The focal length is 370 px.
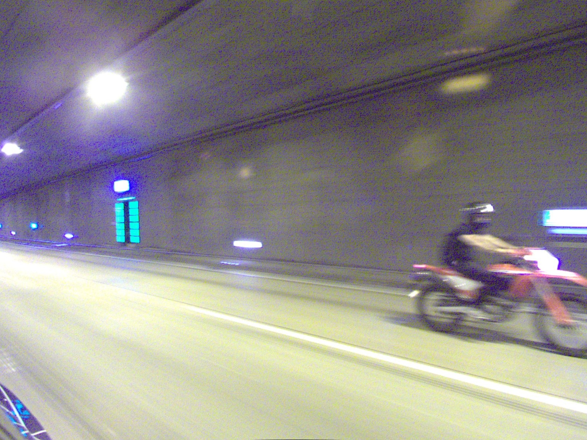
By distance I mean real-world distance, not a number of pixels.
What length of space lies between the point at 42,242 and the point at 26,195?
8.20 meters

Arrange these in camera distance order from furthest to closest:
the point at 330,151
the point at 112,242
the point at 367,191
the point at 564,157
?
1. the point at 112,242
2. the point at 330,151
3. the point at 367,191
4. the point at 564,157

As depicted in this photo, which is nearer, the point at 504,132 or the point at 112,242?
the point at 504,132

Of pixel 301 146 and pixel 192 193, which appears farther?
pixel 192 193

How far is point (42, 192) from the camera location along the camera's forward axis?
1237 inches

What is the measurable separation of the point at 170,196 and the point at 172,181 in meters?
0.70

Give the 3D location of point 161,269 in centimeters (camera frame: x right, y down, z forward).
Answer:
(-435, 160, 1217)

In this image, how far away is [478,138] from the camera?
8062mm

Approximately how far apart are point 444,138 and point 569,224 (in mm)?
3055

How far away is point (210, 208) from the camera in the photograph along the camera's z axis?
14800mm

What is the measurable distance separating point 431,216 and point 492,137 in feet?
7.09

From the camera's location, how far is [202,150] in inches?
592

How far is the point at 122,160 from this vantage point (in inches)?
790

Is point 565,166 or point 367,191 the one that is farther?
point 367,191

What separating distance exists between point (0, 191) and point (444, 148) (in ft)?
156

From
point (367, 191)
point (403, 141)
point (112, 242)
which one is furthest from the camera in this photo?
point (112, 242)

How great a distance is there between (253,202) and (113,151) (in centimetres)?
1017

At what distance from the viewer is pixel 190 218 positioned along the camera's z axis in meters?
15.8

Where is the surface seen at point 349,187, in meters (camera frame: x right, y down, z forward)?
(1.60, -0.88, 10.30)

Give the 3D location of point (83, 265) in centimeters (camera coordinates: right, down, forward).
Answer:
(-791, 166, 1397)

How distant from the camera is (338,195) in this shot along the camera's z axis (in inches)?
416

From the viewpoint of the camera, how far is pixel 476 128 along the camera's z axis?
8.10 m

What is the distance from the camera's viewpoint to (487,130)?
7.96 m
